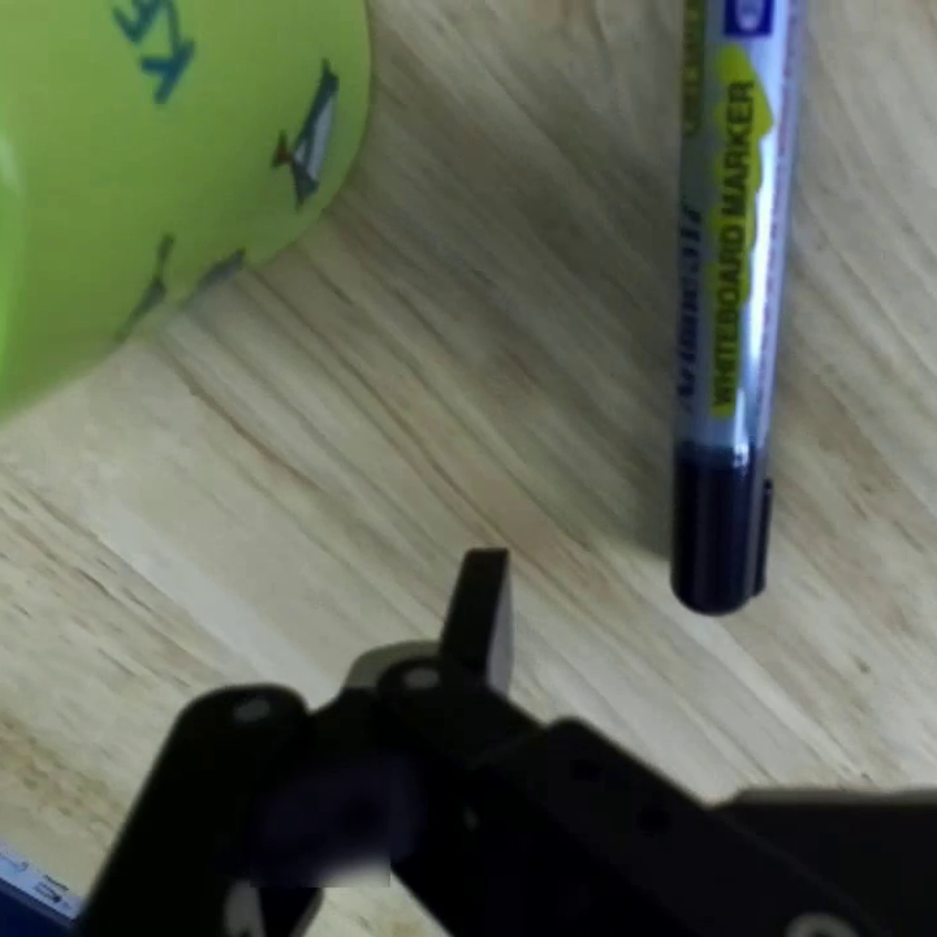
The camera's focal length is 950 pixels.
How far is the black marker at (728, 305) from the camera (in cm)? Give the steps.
True span ~ 1.7 cm
Edge pixels: (679, 304), (780, 308)
Apparent span = sqrt((780 - 679)**2 + (308 - 304)**2) = 101 px
Depth = focal length * true span / apparent span = 950 * 1.7 / 101 = 16.0 cm
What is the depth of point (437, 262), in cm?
18.1
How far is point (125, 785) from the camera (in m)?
0.266
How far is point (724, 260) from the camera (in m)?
0.155
